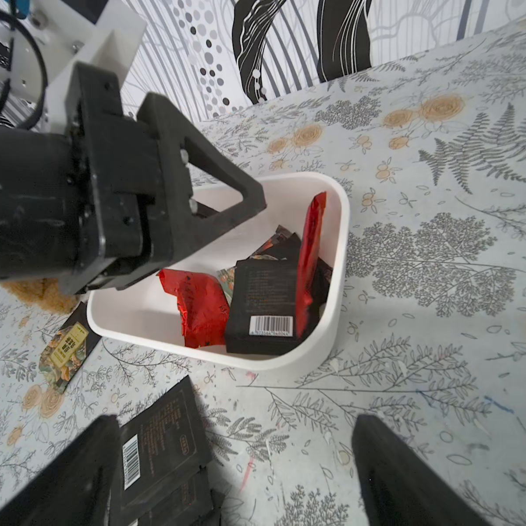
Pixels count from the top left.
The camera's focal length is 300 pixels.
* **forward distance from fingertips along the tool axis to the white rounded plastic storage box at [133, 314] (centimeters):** 21.1
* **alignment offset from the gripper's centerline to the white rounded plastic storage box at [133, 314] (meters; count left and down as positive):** [+0.119, +0.110]
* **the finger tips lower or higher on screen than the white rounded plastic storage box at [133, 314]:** lower
